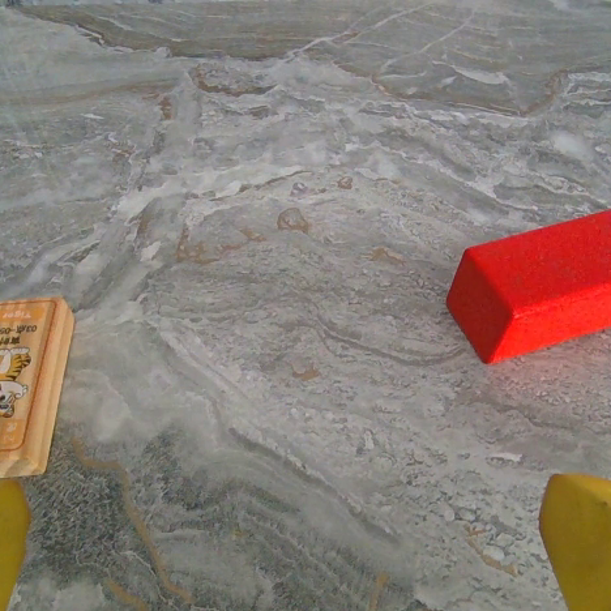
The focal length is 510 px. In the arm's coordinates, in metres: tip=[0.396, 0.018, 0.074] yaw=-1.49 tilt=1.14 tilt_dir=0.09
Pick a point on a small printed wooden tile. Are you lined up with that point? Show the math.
Small printed wooden tile: at (3, 387)
Spot straight below the gripper: (286, 579)
Error right in the picture ≈ -0.089 m
Error up in the picture ≈ 0.053 m
Picture right, in the arm's axes = (cos(yaw), sin(yaw)) = (cos(-1.49), sin(-1.49)) = (0.081, -0.997)
Picture up, in the arm's axes = (-sin(yaw), cos(yaw)) = (0.997, 0.081)
Move = error right × picture right + error up × picture up = -0.089 × (0.081, -0.997) + 0.053 × (0.997, 0.081) = (0.046, 0.093) m
New position = tip + move = (0.396, 0.018) + (0.046, 0.093) = (0.442, 0.111) m
Distance to move = √(0.046² + 0.093²) = 0.104 m
Lined up (within 0.02 m)? 0.104 ≥ 0.02, so no
